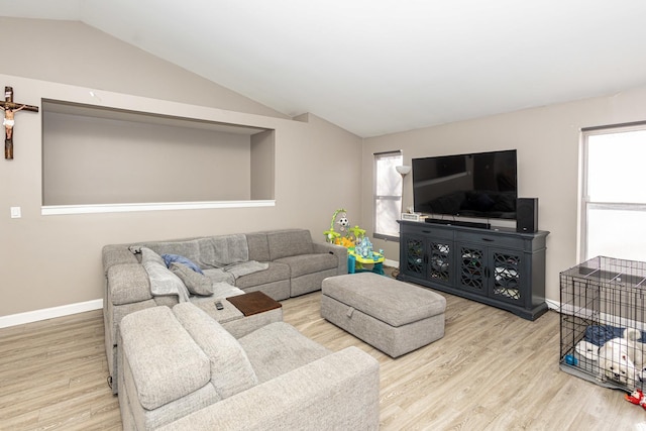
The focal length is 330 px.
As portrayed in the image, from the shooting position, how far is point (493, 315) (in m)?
3.55

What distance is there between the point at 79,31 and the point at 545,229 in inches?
233

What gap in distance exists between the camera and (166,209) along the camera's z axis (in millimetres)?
4094

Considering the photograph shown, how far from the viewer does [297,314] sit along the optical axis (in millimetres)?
3562

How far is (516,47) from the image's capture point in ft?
9.25

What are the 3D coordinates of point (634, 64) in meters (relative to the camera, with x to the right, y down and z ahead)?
(2.63, -1.28, 2.77)

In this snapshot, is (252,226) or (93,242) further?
(252,226)

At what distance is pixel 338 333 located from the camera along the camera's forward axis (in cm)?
308

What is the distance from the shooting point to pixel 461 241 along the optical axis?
13.3ft

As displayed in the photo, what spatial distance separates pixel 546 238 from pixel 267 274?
322 centimetres

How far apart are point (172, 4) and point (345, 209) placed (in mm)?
3752

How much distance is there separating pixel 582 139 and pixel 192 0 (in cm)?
419

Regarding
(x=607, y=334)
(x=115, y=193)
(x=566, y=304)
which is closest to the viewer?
(x=607, y=334)

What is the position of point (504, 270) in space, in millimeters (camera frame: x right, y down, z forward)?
(2030, 611, 3674)

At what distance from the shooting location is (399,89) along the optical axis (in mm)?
3957

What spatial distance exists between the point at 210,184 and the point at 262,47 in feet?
8.34

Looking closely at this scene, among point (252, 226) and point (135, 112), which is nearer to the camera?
point (135, 112)

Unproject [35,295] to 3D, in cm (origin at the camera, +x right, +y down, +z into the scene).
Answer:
(-297, 82, 339)

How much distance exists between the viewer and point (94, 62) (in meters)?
3.99

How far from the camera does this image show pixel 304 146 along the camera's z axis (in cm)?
523

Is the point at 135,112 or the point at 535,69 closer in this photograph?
the point at 535,69

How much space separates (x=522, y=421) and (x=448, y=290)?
2.33 m

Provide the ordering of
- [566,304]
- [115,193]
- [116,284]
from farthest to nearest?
[115,193] > [566,304] > [116,284]
